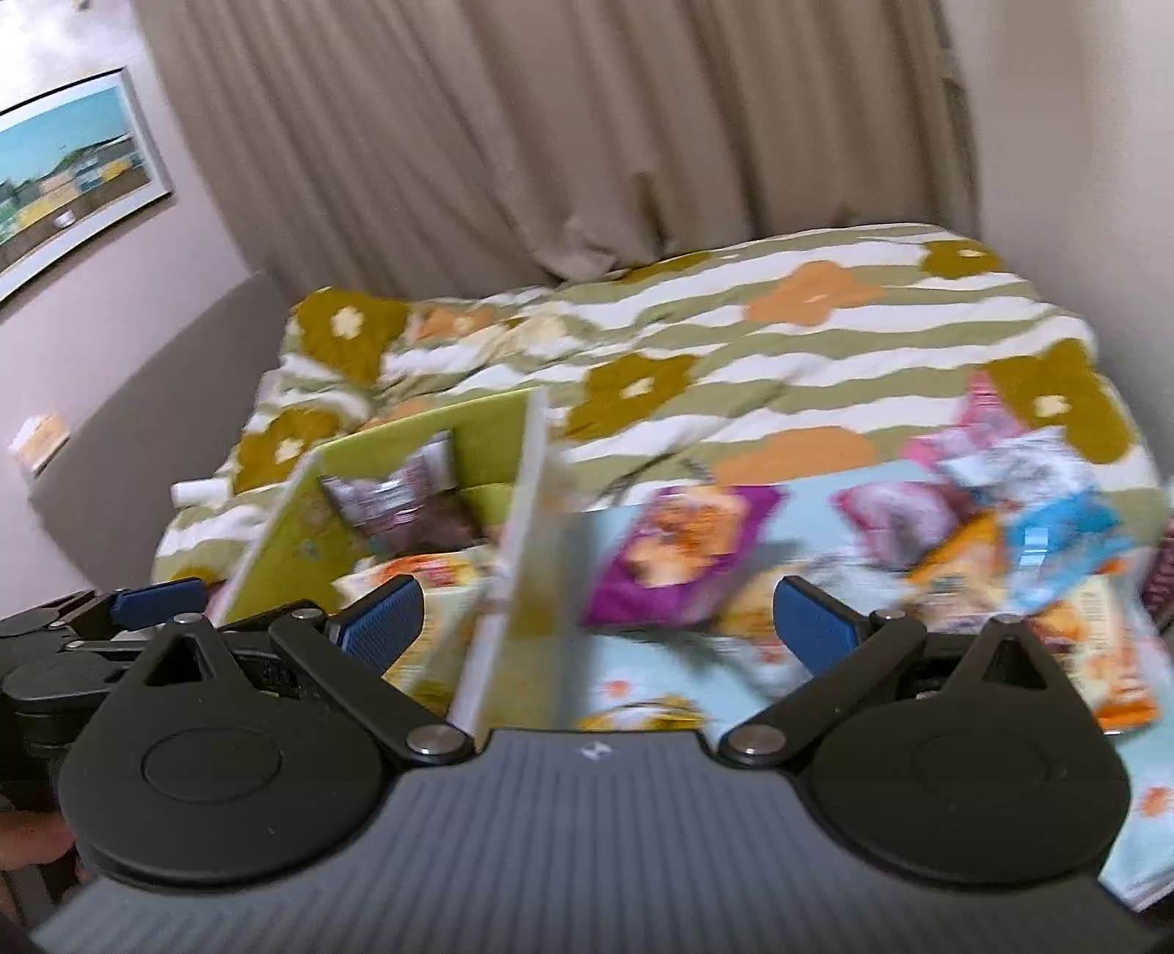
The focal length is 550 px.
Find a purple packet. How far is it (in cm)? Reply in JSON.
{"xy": [666, 574], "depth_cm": 31.9}
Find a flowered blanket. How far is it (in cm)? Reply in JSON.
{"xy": [792, 356], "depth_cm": 84.1}
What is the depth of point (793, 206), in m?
1.271
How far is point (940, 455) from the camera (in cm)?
32.2
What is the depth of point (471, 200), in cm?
134.0
